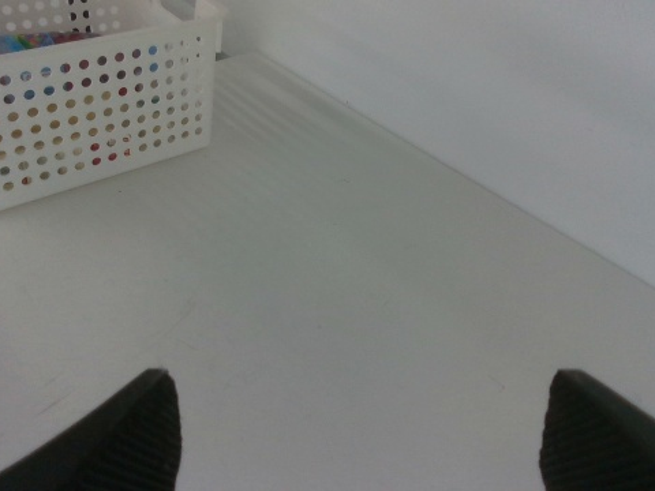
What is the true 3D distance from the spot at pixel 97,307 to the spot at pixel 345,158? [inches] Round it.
13 in

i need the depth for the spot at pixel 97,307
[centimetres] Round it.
47 cm

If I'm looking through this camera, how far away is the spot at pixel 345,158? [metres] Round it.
0.68 m

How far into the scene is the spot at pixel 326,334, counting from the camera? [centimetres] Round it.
48 cm

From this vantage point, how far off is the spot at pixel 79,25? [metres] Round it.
0.66 m

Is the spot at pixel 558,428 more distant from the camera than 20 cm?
no

